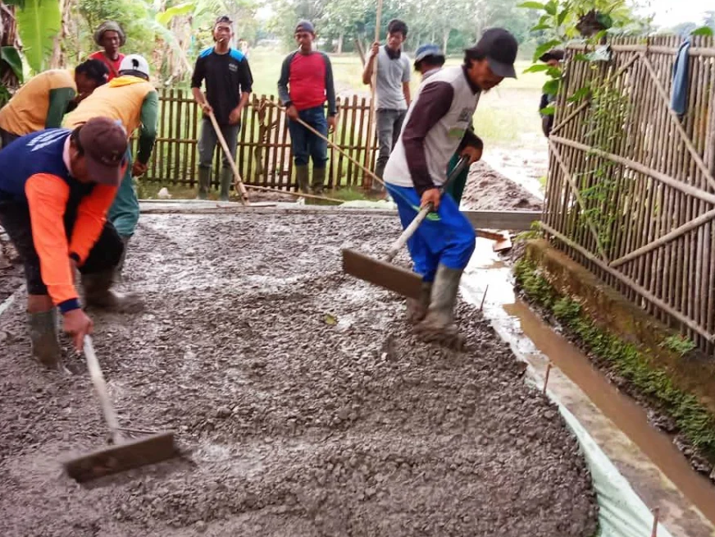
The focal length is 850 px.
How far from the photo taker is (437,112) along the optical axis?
3995 mm

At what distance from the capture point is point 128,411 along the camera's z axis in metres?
3.47

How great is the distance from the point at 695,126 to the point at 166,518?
3.20 m

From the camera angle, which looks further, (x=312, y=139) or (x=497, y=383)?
(x=312, y=139)

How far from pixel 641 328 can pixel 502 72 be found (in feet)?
5.58

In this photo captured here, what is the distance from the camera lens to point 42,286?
366 cm

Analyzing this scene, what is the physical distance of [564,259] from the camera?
18.9 ft

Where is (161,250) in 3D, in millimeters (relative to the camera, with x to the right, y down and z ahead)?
(-1380, -124, 5950)

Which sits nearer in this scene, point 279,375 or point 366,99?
point 279,375

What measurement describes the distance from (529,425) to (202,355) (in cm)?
157

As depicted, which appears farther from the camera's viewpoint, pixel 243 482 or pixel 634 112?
pixel 634 112

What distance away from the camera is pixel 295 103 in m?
8.15

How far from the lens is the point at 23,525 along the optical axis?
2748 mm

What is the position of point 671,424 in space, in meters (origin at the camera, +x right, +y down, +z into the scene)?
(1.51, 0.75, 4.15)

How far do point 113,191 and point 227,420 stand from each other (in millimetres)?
1078

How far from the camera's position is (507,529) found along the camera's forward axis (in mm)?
2897

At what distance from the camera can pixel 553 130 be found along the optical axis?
5980 millimetres

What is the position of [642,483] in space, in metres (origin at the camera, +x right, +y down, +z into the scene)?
(1.11, 0.84, 3.37)

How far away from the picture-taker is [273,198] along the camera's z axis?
8.73 metres

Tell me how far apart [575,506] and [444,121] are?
191 cm

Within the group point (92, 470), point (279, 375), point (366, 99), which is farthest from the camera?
point (366, 99)

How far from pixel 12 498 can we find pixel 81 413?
59 centimetres

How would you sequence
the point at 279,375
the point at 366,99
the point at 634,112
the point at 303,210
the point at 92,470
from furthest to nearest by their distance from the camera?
the point at 366,99 → the point at 303,210 → the point at 634,112 → the point at 279,375 → the point at 92,470
